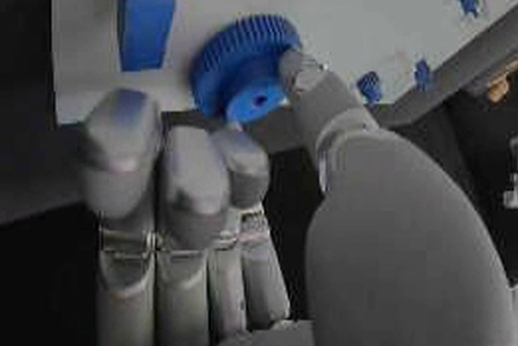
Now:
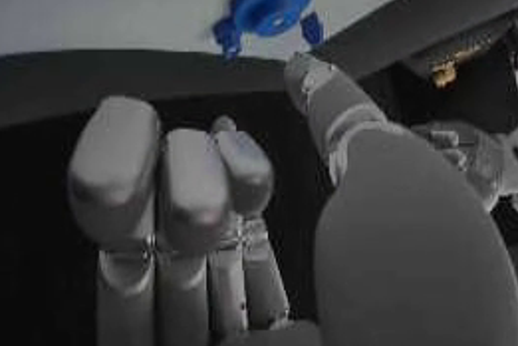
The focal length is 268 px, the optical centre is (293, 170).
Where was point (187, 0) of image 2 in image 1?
[352, 62]
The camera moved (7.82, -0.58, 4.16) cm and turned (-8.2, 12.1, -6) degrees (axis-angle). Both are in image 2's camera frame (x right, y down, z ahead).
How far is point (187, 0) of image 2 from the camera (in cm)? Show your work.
Match in image 1: (352, 62)
Lens distortion: too large to triangulate
Depth ≈ 14.7 cm
